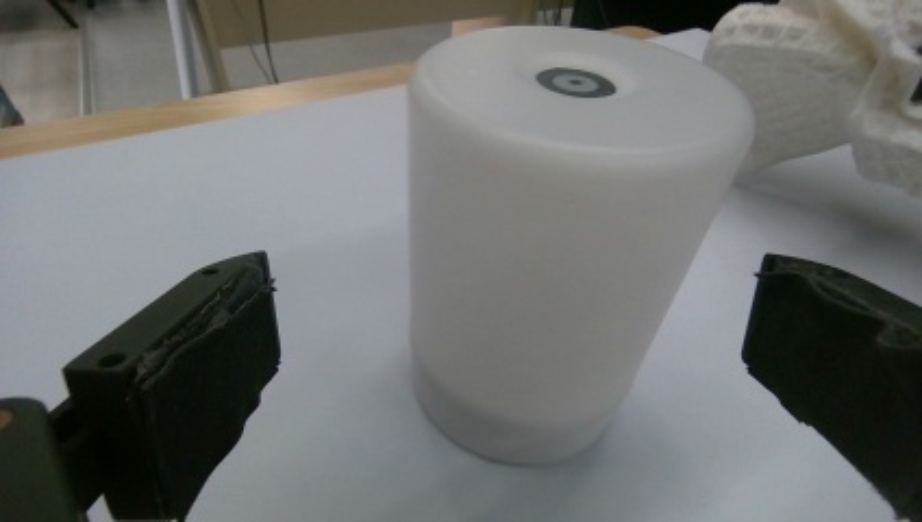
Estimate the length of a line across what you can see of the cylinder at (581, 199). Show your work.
Physical size ~ 13.5 cm
Edge pixels: (581, 31), (581, 449)
Size in pixels = 449 - 31 = 418 px
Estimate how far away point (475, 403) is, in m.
0.15
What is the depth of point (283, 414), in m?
0.17
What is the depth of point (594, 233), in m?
0.10
